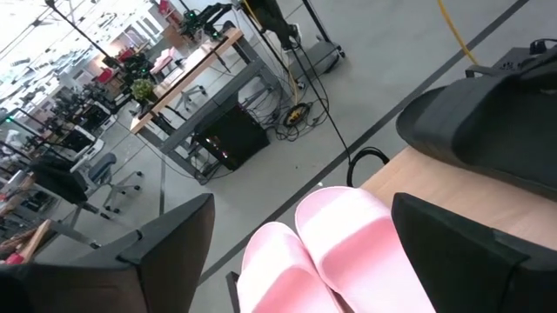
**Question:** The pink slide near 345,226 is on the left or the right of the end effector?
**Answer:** right

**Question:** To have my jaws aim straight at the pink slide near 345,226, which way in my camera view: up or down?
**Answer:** down

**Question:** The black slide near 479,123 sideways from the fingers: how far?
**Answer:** right 7.5 in

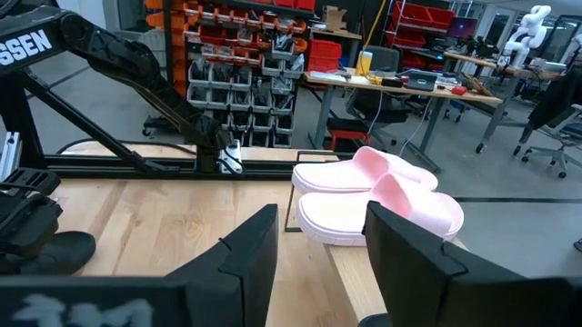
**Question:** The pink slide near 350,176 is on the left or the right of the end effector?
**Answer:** right

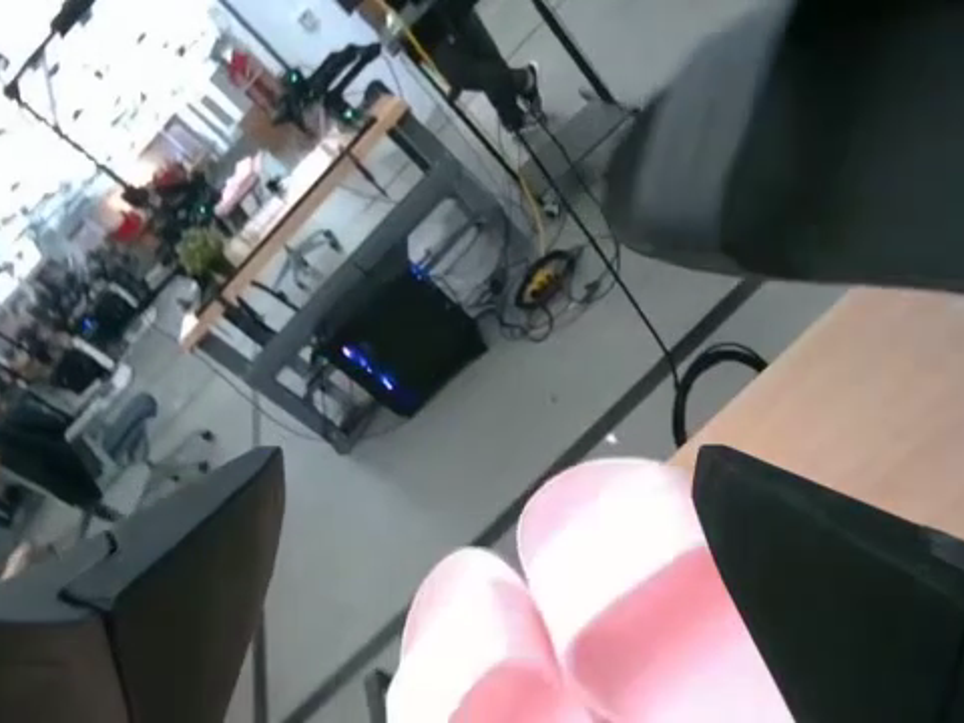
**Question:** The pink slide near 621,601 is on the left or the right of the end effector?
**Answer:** right

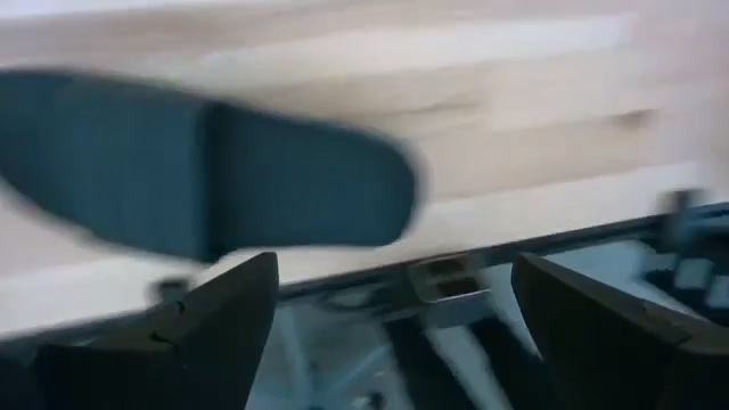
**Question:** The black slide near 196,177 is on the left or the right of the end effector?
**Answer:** left

